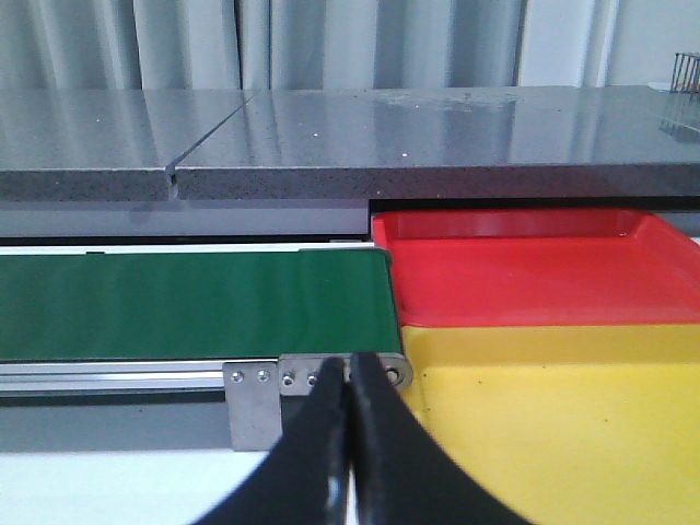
the spot at pixel (x=299, y=28) camera distance:
115.4cm.
3D dist the spot at pixel (x=568, y=80) to the spot at pixel (x=613, y=347):
93.2cm.
3D dist the spot at pixel (x=364, y=211) to the spot at pixel (x=25, y=405):
38.7cm.
the spot at pixel (x=643, y=348) depth estimate:
41.9cm.
the spot at pixel (x=568, y=80) distance to camera:
118.8cm.
line length the spot at pixel (x=643, y=348) to the spot at pixel (x=617, y=71):
95.6cm.
